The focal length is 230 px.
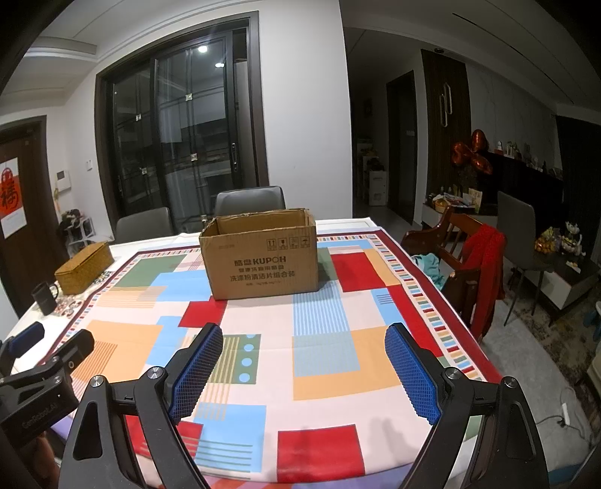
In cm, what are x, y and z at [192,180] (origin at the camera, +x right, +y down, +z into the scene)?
(-89.4, -62.8, 163.4)

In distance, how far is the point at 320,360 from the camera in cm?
34.1

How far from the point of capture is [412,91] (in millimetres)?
2117

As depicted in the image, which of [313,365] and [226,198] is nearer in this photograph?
[313,365]

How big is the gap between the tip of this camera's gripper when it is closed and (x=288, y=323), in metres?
0.305

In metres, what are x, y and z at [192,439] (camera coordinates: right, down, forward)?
(-0.146, 0.236, 0.209)

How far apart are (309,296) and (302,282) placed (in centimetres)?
3.5

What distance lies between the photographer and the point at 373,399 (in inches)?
10.50

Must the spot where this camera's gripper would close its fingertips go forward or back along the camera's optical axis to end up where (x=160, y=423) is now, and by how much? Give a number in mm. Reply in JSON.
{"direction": "back", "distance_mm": 83}

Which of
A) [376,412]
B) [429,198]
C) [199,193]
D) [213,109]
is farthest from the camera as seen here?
[429,198]

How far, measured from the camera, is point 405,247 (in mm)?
903

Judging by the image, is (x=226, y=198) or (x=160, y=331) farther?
(x=226, y=198)

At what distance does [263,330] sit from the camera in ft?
1.344

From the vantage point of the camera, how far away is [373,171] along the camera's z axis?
3434mm

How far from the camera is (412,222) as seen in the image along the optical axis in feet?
9.363

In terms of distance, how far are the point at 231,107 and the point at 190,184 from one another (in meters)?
0.692

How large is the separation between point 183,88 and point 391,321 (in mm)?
2010

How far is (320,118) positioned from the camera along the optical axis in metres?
1.370

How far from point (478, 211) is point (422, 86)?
1.605 m

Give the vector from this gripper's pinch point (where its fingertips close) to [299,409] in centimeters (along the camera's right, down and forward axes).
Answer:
(-0.7, 16.4, 13.5)

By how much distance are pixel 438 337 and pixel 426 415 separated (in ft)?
1.175

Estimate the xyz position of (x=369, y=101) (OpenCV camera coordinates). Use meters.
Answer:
(1.190, -2.841, 3.369)

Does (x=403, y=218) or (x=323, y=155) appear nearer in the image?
(x=323, y=155)

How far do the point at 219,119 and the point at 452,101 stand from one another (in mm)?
2487

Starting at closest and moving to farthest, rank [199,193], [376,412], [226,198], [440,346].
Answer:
[376,412] → [440,346] → [226,198] → [199,193]

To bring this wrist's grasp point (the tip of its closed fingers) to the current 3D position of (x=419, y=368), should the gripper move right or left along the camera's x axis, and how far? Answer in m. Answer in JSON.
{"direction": "right", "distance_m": 0.044}

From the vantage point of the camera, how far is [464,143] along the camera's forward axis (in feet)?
6.624
